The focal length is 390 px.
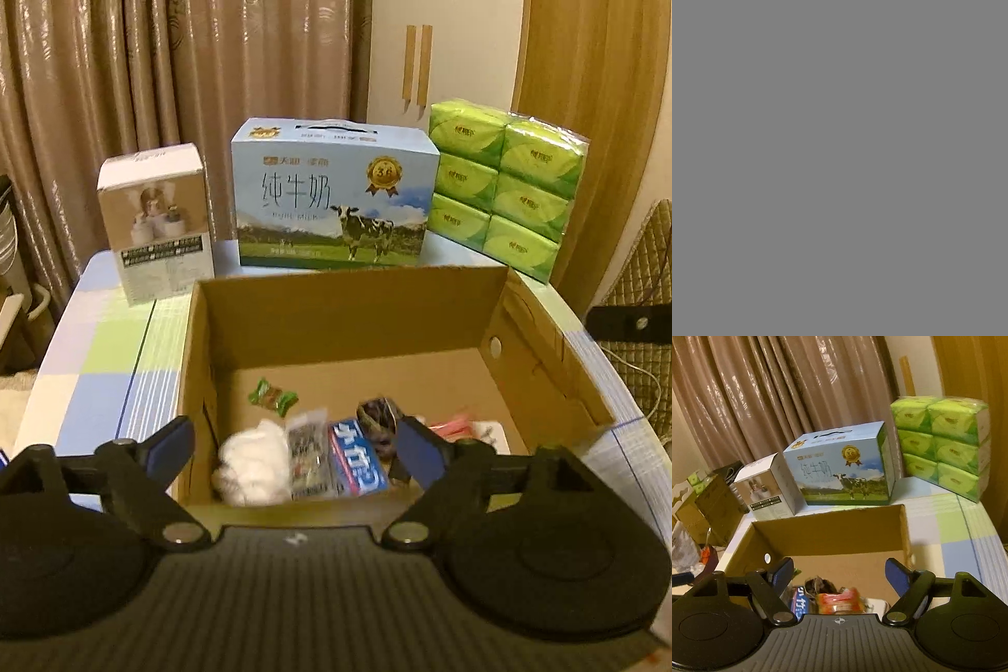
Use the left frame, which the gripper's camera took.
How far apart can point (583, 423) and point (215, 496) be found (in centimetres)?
33.2

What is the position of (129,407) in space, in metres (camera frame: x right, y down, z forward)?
(-0.228, 0.081, 0.382)

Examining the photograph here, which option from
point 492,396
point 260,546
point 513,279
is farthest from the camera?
point 492,396

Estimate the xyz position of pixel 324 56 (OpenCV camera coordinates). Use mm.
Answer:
(-14, -985, 1101)

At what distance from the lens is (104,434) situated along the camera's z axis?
351 millimetres

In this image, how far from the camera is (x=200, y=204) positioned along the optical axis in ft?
1.455

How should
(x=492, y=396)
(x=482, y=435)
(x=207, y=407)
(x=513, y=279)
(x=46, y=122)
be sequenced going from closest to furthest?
(x=207, y=407) → (x=482, y=435) → (x=513, y=279) → (x=492, y=396) → (x=46, y=122)

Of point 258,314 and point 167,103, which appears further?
point 167,103

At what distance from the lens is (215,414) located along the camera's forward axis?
13.43 inches

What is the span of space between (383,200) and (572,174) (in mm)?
305

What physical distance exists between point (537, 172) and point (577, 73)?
298mm

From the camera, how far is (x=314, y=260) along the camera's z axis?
0.574 metres

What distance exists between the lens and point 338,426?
0.358 metres

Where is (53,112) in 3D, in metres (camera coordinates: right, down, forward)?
(-0.978, -0.804, 0.916)

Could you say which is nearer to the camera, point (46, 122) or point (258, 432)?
point (258, 432)

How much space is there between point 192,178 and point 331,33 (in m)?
1.072

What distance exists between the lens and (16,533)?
0.143 feet

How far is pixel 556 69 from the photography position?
0.498 m

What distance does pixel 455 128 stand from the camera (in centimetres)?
54.9

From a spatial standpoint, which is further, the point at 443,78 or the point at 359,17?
the point at 359,17

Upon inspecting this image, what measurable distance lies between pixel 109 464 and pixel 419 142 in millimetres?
534

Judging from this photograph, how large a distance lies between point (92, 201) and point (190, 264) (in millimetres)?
1148

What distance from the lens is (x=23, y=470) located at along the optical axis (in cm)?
6.6
